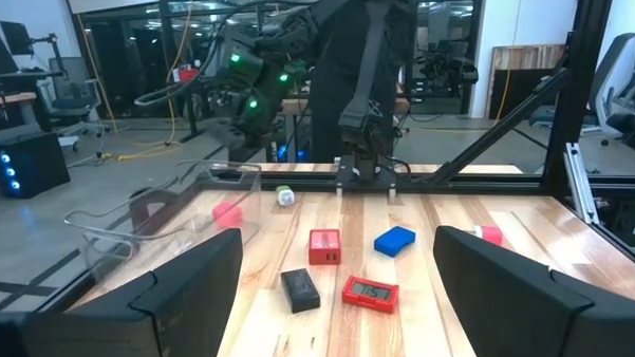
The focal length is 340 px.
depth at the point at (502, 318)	7.6 centimetres
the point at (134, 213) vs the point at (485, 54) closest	the point at (134, 213)
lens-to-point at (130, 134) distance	460.4 centimetres
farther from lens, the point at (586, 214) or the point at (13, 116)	the point at (13, 116)
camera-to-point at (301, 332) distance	37.5 centimetres
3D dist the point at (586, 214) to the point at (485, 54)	461.1 centimetres
